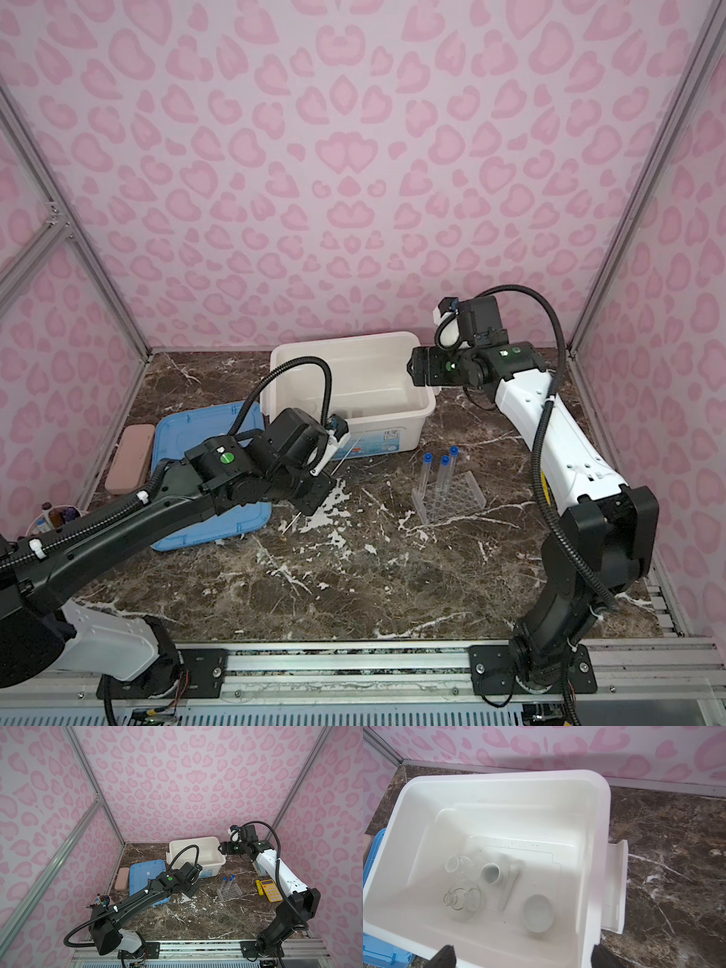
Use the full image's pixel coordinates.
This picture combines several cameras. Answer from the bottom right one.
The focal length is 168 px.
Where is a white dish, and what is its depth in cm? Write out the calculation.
Position in the image: (537, 913)
Opposite edges: (522, 913), (554, 913)
Size in pixels = 554 − 522 = 32 px
Actual size ≈ 6.0 cm
Distance from the camera = focal length × actual size ÷ size in pixels = 168 × 6.0 ÷ 32 = 31.5 cm
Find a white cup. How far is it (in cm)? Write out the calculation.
Position in the image: (491, 873)
Opposite edges: (480, 873), (502, 873)
Size in pixels = 502 − 480 = 22 px
Actual size ≈ 4.8 cm
Distance from the camera = focal length × actual size ÷ size in pixels = 168 × 4.8 ÷ 22 = 36.7 cm
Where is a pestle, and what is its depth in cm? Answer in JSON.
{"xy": [509, 887], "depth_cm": 35.7}
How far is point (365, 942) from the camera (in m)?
0.436
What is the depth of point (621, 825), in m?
0.338
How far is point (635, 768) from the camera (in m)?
0.352
